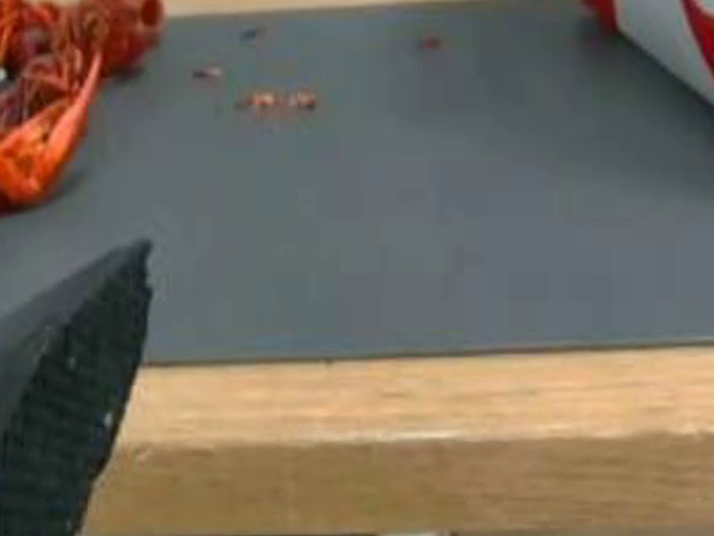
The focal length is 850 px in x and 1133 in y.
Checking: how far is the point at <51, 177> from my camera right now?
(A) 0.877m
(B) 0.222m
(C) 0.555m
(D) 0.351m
(D) 0.351m
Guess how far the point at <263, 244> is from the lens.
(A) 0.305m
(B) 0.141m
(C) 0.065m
(A) 0.305m
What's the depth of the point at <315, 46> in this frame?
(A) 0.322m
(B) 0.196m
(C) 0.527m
(C) 0.527m
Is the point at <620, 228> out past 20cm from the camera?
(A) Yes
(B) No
(A) Yes
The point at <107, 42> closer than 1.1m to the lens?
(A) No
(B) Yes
(B) Yes
